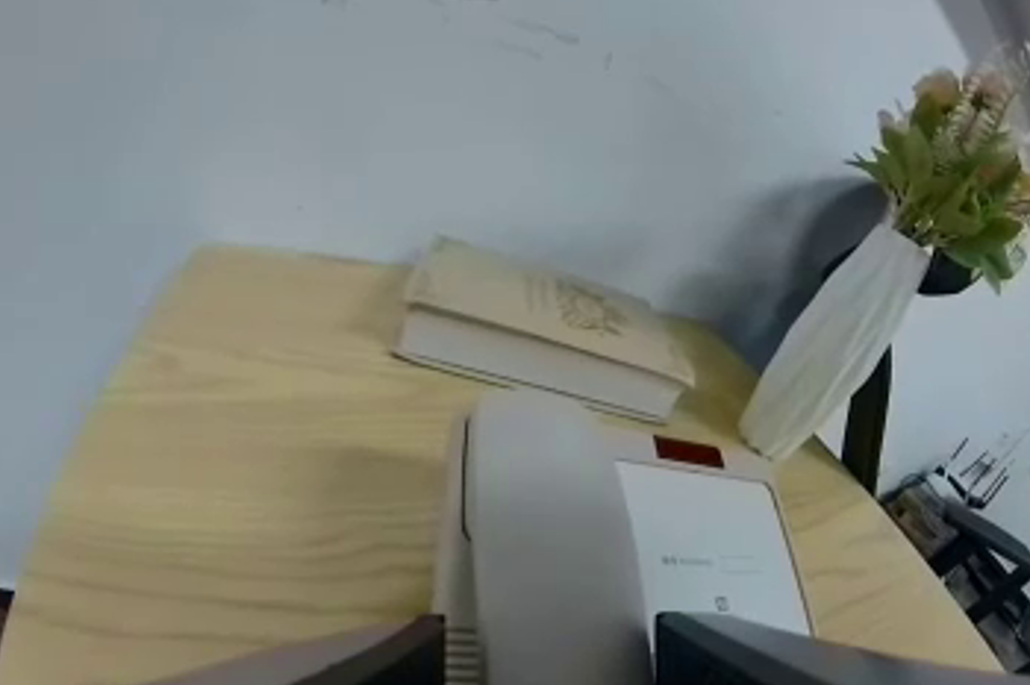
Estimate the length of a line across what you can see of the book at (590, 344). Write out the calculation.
Actual span ~ 22.7 cm
Edges: (401, 292), (693, 373)
Span in pixels = sqrt((693 - 401)**2 + (373 - 292)**2) = 303 px
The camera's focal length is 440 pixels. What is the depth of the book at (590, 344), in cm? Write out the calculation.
Depth = focal length * actual span / span in pixels = 440 * 22.7 / 303 = 33.0 cm
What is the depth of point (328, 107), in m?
0.312
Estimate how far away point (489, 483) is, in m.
0.100
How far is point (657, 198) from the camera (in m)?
0.474
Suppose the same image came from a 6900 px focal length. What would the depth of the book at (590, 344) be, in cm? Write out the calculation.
Depth = focal length * actual span / span in pixels = 6900 * 22.7 / 303 = 516.9 cm
